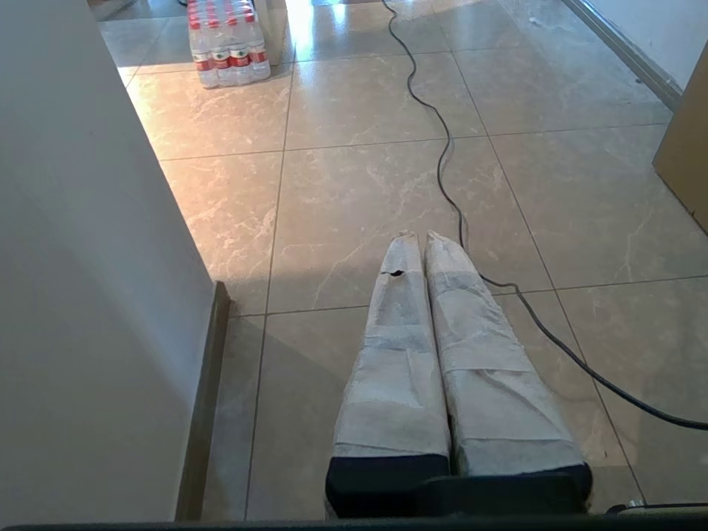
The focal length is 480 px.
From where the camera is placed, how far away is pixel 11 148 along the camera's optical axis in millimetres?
442

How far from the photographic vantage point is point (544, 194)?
3.968 feet

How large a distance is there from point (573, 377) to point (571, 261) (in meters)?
0.30

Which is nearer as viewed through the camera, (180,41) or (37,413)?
(37,413)

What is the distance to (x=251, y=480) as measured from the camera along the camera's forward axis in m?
0.77

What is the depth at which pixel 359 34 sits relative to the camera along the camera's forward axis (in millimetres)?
2015

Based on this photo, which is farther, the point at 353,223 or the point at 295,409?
the point at 353,223

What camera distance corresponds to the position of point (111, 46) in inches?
82.75

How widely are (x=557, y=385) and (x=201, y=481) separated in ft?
2.04

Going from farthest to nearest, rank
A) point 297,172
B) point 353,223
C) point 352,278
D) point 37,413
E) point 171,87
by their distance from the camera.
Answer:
point 171,87 → point 297,172 → point 353,223 → point 352,278 → point 37,413

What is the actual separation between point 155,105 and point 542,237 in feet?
4.45

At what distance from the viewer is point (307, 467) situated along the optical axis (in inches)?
30.41

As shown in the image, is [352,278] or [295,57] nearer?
[352,278]

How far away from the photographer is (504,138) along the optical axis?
1402 mm

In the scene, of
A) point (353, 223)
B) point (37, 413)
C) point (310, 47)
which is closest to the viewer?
point (37, 413)

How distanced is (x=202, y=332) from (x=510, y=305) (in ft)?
1.98

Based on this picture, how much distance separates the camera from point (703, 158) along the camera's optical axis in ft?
3.44

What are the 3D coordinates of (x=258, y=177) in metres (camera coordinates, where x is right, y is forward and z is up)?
(-0.263, 1.346, 0.243)

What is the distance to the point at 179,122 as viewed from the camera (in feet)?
5.21

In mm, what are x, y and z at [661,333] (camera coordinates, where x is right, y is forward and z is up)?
(595, 892, -132)

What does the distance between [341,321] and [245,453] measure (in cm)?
30.8

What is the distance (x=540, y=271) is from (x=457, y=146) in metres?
0.52

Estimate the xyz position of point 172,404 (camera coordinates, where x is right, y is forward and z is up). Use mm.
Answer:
(-264, 710, -203)
